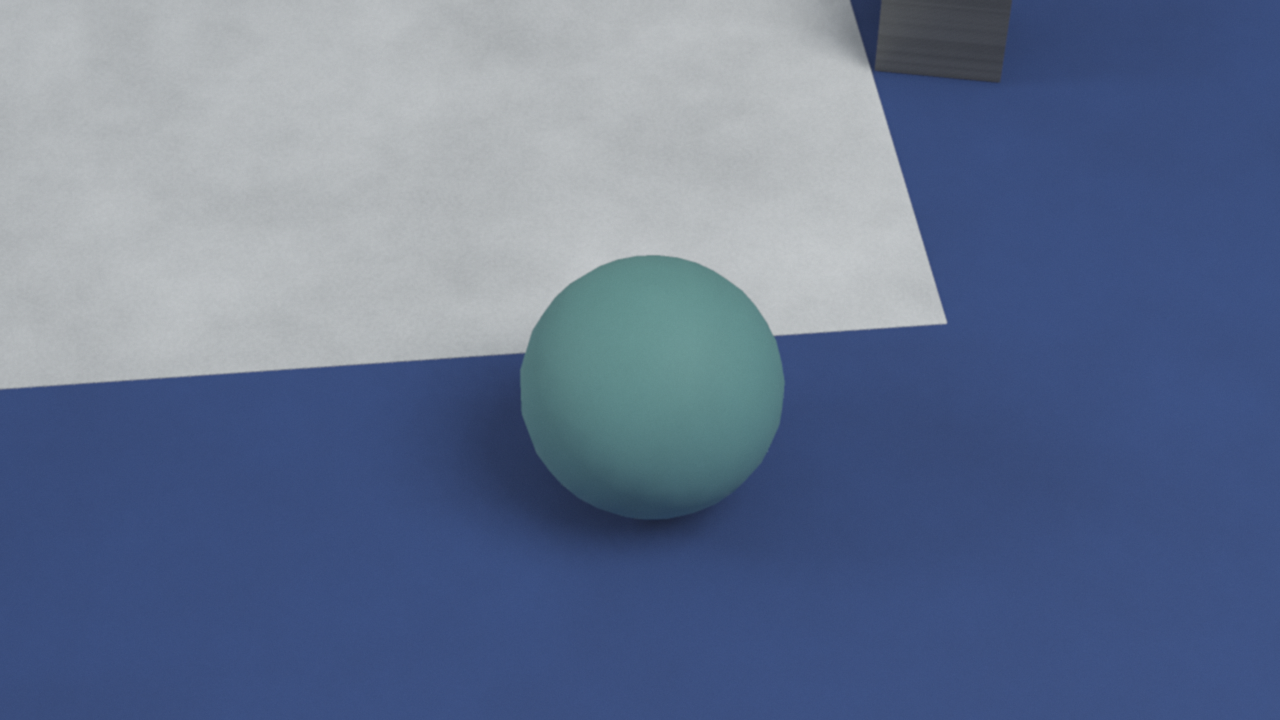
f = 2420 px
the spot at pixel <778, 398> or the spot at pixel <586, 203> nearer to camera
the spot at pixel <778, 398>
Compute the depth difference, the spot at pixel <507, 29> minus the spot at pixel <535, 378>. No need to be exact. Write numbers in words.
fifteen centimetres
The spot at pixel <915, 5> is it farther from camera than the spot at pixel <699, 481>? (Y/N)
Y
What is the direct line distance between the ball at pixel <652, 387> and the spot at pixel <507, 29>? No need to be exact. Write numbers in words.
twenty centimetres
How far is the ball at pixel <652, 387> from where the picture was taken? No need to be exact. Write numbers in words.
forty-nine centimetres
